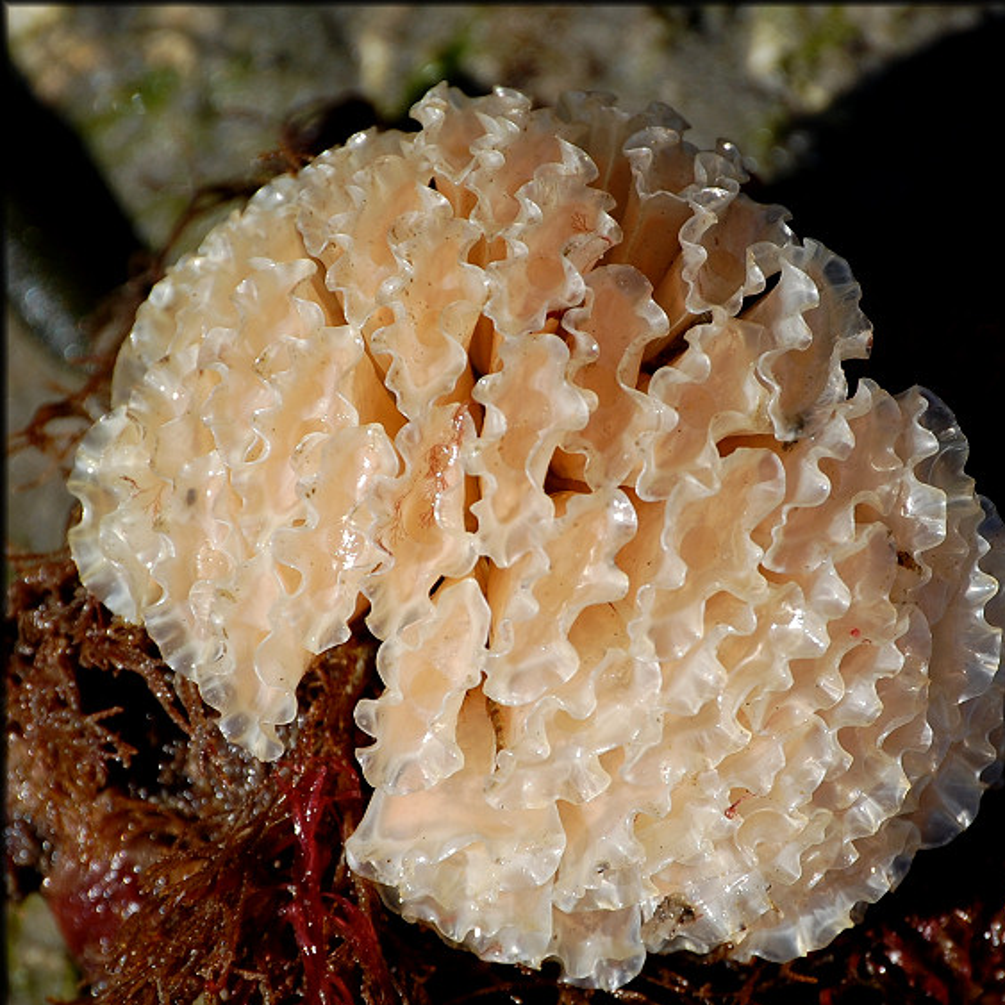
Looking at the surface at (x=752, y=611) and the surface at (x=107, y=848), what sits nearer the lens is the surface at (x=752, y=611).
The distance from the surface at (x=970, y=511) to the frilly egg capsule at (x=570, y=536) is 1.5 inches.
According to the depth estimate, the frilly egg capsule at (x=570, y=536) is 5.6 inches from the camera.
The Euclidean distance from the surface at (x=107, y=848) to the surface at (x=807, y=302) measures 3.7 inches.
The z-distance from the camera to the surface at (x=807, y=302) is 5.7 inches.
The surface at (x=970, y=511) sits 6.0 inches from the camera.
